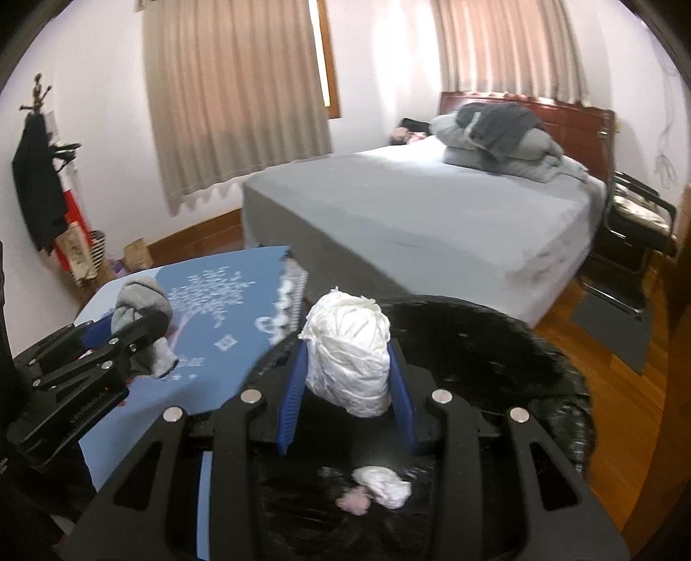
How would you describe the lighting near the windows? Bright daylight comes in around the curtains and lightens the nearby walls.
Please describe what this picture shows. A black gripper holds a crumpled white wad above a bin lined with a black bag in a bedroom, with a second gripper holding a grey cloth over a blue-covered table and a large bed in the background.
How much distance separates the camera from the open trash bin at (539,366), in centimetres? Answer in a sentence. The camera is separated from the open trash bin at (539,366) by 21.6 cm.
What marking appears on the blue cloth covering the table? A white branching plant design
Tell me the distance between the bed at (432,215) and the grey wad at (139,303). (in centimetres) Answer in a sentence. distance from the bed at (432,215) to the grey wad at (139,303) is roughly 68.1 cm
